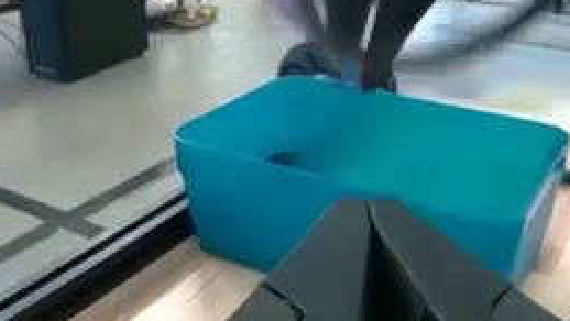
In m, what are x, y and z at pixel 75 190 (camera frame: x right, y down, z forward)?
(-0.683, 0.094, 2.376)

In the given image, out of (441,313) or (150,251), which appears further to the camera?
(150,251)

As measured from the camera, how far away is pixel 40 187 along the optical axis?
2.39m

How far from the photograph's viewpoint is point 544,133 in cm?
38.3

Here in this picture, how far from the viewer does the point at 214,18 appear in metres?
4.30

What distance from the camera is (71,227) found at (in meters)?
2.15

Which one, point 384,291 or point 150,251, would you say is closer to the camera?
point 384,291

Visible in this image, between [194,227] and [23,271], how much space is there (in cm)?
169.0

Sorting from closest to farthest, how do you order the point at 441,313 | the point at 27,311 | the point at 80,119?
1. the point at 441,313
2. the point at 27,311
3. the point at 80,119

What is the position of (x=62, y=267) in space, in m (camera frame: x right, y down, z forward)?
(-0.107, 0.051, 0.351)

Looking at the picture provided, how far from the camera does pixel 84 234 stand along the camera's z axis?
6.970 ft

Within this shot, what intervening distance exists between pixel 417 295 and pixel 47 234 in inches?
85.94

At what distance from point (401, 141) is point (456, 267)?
361 millimetres

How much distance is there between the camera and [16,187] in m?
2.39

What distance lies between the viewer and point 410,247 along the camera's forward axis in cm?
8.5

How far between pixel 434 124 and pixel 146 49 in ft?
11.29

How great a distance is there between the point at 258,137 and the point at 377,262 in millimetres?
364

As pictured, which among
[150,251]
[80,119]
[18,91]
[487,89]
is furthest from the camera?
[18,91]

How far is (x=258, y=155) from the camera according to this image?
453 millimetres

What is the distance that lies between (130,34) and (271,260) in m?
3.34

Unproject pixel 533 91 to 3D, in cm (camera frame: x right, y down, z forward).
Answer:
(19.4, -5.4, 54.7)

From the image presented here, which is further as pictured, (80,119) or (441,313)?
(80,119)

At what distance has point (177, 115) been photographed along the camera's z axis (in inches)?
116.65
